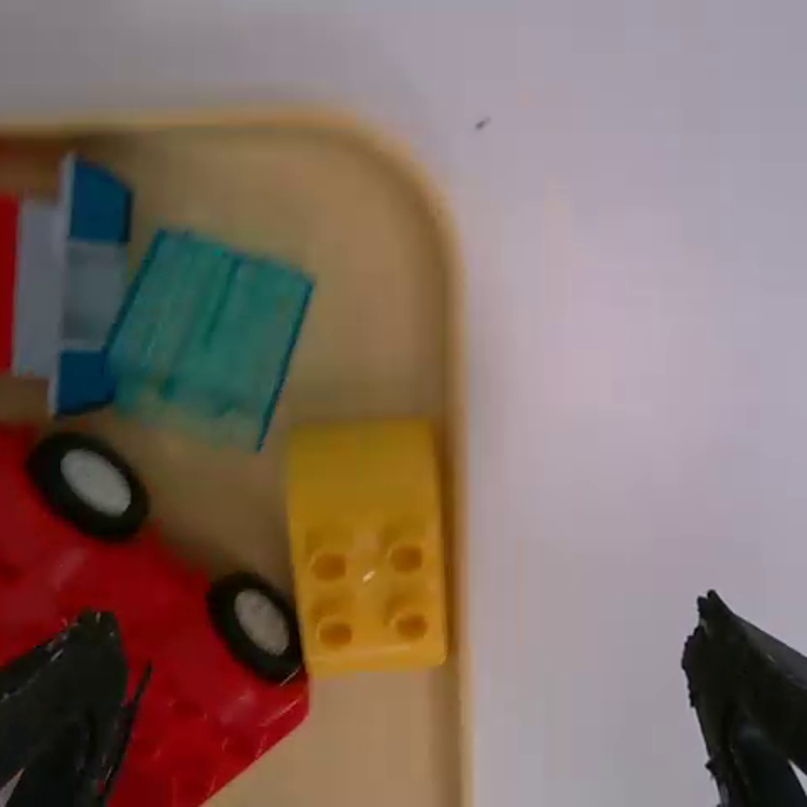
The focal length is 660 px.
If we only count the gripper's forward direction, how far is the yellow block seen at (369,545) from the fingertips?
Roughly 4.4 cm.
